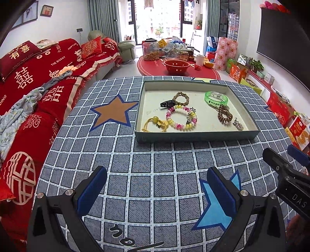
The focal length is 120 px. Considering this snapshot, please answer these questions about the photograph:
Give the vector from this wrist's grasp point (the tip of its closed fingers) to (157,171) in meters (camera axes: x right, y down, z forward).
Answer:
(0.002, 0.032, 0.065)

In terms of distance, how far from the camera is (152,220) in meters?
0.142

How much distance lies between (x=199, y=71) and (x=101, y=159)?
0.902m

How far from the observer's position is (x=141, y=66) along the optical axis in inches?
34.47

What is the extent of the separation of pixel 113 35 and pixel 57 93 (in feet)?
8.697

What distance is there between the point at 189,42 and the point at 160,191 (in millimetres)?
4974

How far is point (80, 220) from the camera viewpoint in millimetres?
41

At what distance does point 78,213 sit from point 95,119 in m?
0.277

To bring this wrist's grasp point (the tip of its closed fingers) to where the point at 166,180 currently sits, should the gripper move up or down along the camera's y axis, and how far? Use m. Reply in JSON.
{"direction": "down", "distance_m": 0.043}

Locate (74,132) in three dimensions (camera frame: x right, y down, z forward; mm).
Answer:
(-215, 0, 261)

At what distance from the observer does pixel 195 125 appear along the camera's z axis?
26.0 cm

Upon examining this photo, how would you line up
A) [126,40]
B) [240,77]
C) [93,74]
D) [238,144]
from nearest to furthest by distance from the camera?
[238,144]
[93,74]
[240,77]
[126,40]

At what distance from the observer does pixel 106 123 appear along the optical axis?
27.6 cm

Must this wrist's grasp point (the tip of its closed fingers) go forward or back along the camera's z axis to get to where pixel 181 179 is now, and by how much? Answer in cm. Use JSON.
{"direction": "forward", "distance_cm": 5.5}

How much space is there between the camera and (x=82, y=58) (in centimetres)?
144.7

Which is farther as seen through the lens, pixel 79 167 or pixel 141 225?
pixel 79 167

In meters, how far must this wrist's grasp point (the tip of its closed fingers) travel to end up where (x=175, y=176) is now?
0.077

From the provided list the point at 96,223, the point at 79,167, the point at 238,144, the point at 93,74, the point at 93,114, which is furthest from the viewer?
the point at 93,74

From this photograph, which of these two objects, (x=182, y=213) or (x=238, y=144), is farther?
(x=238, y=144)

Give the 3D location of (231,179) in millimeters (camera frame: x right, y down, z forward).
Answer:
(138, 86, 175)

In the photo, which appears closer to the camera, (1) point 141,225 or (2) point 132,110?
(1) point 141,225

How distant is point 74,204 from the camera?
0.173 feet

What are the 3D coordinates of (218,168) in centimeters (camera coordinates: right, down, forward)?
(11.4, 6.6, 19.3)

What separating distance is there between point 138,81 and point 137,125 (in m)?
0.273

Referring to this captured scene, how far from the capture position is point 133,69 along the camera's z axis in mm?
1958

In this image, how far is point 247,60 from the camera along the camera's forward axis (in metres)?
1.550

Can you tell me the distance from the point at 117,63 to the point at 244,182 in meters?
2.395
